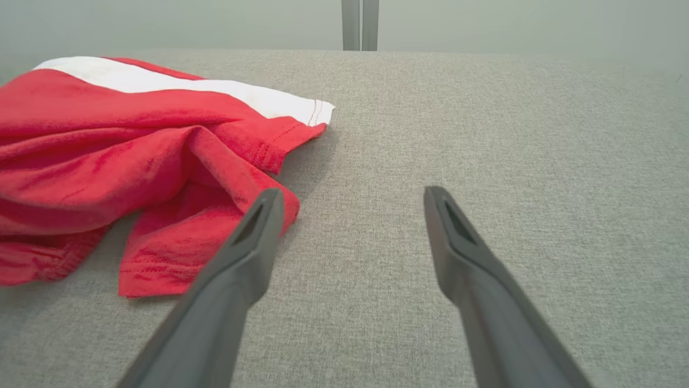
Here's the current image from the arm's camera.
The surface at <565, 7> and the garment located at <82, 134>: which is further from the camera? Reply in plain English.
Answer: I'd go with the surface at <565, 7>.
